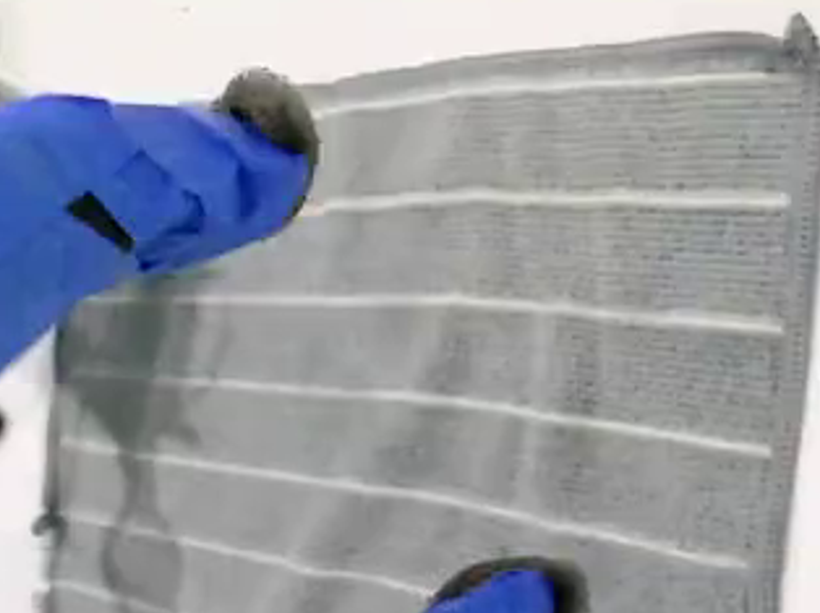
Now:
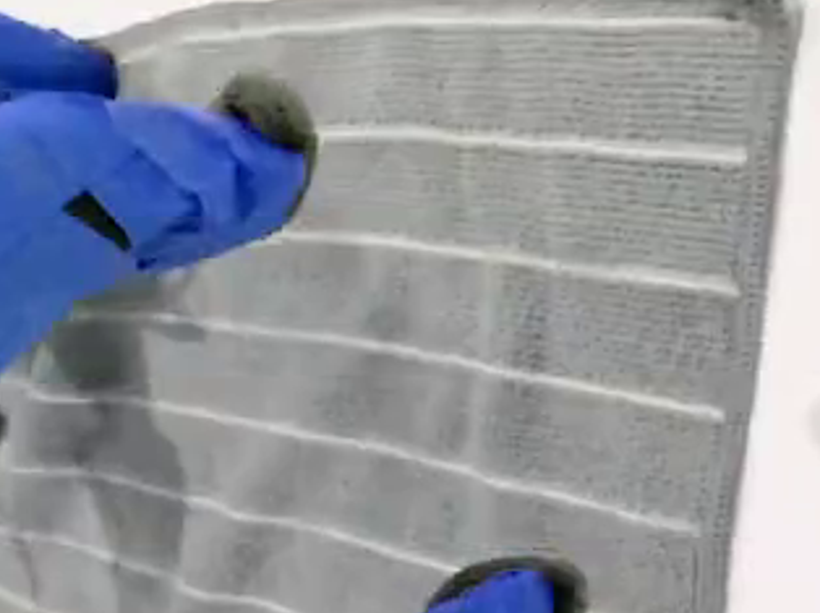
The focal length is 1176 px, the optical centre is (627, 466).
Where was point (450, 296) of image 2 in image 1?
[506, 348]
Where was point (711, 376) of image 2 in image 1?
[758, 414]
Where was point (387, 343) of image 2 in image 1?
[446, 396]
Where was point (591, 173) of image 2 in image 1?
[640, 224]
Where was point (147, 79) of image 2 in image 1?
hidden
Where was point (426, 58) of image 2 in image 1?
[484, 125]
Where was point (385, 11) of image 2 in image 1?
[445, 83]
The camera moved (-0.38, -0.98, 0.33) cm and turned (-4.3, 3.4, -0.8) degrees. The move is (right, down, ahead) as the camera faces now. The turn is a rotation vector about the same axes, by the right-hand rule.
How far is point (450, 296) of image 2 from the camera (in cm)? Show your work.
Same point in image 1: (506, 348)
Lens distortion: small
Without the rotation = (506, 348) rotated by (4.3, -3.4, 0.8) degrees = (436, 254)
Shift in y = 254 - 296 = -42 px
Pixels from centre = 254 - 466 = -212 px
Depth = (focal length × move down - pixels from centre × move ahead) / shift = (1176 × (-0.98) - (-212) × 0.33) / (-42) = (-1152.48 - (-69.96)) / (-42) = -1082.52 / (-42) = 25.8 cm
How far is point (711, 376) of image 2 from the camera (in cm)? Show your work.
Same point in image 1: (758, 414)
Lens distortion: small
Without the rotation = (758, 414) rotated by (4.3, -3.4, 0.8) degrees = (690, 327)
Shift in y = 327 - 376 = -49 px
Pixels from centre = 327 - 466 = -139 px
Depth = (focal length × move down - pixels from centre × move ahead) / shift = (1176 × (-0.98) - (-139) × 0.33) / (-49) = (-1152.48 - (-45.87)) / (-49) = -1106.61 / (-49) = 22.6 cm
